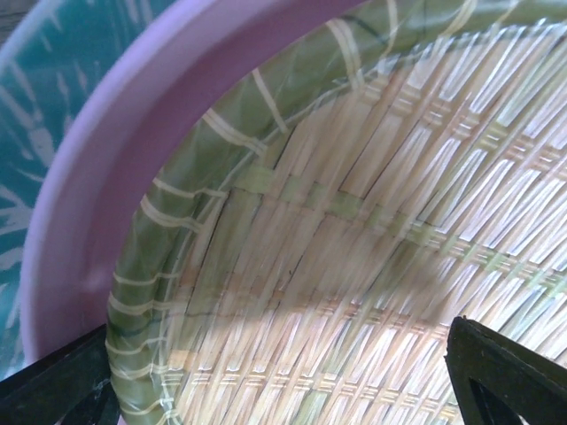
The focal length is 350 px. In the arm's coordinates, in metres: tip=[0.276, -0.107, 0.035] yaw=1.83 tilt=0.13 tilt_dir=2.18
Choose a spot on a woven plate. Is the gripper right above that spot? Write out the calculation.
Woven plate: pixel (367, 195)
Where the gripper would land: (287, 333)
Offset right in the picture ≈ 0.020 m
Offset up in the picture ≈ 0.040 m
Picture right, in the arm's axes = (cos(yaw), sin(yaw)) = (cos(1.83), sin(1.83)) = (-0.256, 0.967)
Picture up, in the arm's axes = (-sin(yaw), cos(yaw)) = (-0.967, -0.256)
Move = offset right × picture right + offset up × picture up = 0.020 × (-0.256, 0.967) + 0.040 × (-0.967, -0.256) = (-0.044, 0.009) m
Goal = tip + move = (0.276, -0.107) + (-0.044, 0.009) = (0.232, -0.098) m
Length of the move = √((-0.044)² + 0.009²) = 0.045 m
Lined up (within 0.02 m)? 0.045 ≥ 0.02, so no
